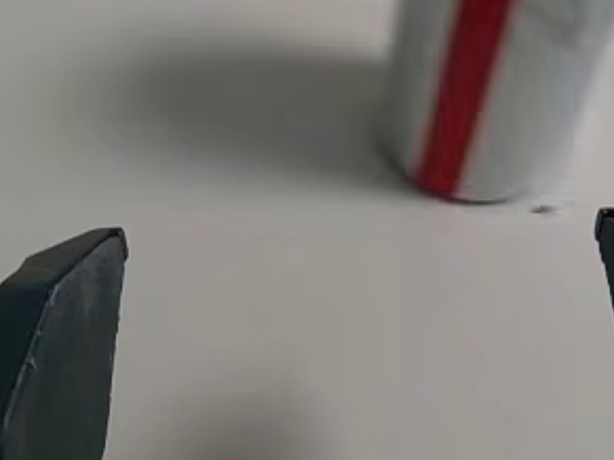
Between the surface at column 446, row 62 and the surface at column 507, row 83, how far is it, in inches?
0.5in
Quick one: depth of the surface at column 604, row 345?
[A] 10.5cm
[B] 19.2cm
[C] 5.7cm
B
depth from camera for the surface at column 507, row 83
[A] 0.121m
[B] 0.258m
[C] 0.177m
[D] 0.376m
C
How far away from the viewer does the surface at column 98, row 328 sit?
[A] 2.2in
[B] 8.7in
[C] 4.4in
C
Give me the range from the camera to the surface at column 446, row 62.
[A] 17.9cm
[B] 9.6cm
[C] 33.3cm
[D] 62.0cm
A
